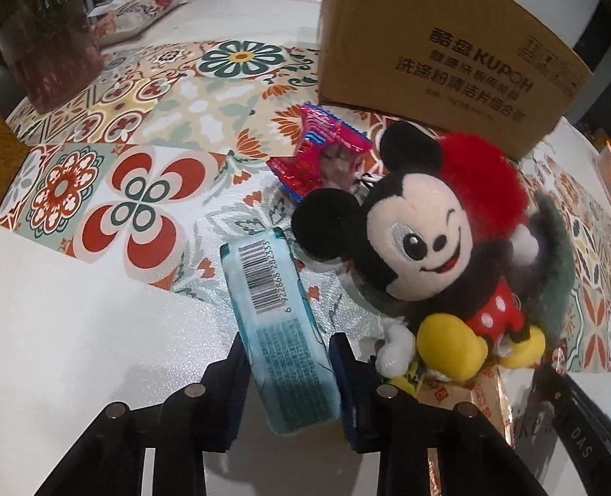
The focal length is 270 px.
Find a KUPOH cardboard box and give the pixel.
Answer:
(441, 49)

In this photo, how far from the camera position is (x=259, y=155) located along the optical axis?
0.182 metres

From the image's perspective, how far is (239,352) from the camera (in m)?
0.097

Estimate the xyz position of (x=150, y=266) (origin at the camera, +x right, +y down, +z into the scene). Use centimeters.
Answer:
(-9.1, 1.0, 14.2)

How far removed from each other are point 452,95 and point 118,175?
27.1 centimetres

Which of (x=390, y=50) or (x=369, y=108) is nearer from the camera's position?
(x=390, y=50)

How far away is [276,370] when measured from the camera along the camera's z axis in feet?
0.280

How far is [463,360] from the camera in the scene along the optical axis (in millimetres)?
97

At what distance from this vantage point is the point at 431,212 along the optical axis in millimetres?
111

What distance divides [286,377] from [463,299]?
92 mm

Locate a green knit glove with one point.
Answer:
[556, 253]

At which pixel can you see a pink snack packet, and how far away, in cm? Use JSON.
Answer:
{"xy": [325, 151], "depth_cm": 15.6}

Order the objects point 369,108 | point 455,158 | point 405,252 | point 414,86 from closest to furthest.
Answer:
1. point 405,252
2. point 455,158
3. point 414,86
4. point 369,108

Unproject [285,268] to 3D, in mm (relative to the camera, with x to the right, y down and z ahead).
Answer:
(-7, 7, 96)

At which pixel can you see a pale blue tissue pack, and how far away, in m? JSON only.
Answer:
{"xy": [275, 316], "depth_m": 0.091}

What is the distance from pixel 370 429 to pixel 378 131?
209 millimetres

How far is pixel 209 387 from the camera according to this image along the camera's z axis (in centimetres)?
7.7

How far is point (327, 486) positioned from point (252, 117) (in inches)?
10.03

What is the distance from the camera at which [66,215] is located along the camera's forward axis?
0.485 feet

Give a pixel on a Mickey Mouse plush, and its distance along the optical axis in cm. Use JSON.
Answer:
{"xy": [427, 244], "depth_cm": 11.1}

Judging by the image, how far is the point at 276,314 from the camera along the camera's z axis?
91 millimetres

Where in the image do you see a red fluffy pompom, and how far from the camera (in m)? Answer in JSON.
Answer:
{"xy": [484, 178], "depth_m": 0.132}

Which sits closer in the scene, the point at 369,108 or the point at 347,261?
the point at 347,261
